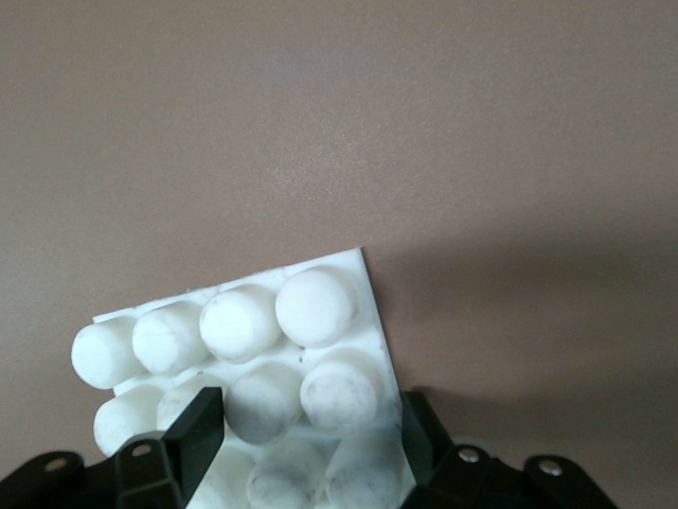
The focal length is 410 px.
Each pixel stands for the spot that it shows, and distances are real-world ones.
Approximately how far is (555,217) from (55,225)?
8.53 inches

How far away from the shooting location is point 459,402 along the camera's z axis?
0.484 ft

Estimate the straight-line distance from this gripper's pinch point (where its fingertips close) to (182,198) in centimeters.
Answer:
10.2

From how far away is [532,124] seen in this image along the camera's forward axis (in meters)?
0.133

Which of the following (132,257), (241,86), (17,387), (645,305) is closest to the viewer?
(645,305)

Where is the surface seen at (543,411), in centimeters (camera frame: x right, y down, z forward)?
(6.9, 5.3, 14.0)

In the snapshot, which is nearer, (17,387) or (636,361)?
(636,361)

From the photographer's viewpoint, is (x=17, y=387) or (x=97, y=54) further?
(x=17, y=387)

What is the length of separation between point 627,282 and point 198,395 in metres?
0.149

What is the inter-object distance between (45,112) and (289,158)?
12.8 cm

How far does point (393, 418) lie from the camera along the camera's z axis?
152 millimetres

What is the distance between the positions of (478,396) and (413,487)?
0.065 m

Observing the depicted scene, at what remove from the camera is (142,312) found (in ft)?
0.595

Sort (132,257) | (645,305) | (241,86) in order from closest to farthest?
1. (645,305)
2. (241,86)
3. (132,257)

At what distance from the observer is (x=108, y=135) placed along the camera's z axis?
0.597 feet

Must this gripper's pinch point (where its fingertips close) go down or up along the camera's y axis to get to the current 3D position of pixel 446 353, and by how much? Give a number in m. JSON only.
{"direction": "up", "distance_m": 0.025}

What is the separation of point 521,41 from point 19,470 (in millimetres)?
188

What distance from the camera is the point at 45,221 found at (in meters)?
0.197

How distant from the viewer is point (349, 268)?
0.152m

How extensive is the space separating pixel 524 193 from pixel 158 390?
0.158 m

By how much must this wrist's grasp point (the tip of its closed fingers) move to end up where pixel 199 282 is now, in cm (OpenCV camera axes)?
(-5.0, -4.8, 1.1)

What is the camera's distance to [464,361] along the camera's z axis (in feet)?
0.478

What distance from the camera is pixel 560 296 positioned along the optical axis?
135mm

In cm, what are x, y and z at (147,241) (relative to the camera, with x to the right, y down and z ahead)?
(-8.6, -0.7, 18.1)

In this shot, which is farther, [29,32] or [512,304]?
[29,32]

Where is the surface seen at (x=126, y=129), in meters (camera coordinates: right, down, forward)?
(-0.095, -0.055, 0.179)

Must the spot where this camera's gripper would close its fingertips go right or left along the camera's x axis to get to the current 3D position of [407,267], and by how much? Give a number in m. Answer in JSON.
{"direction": "right", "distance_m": 0.035}
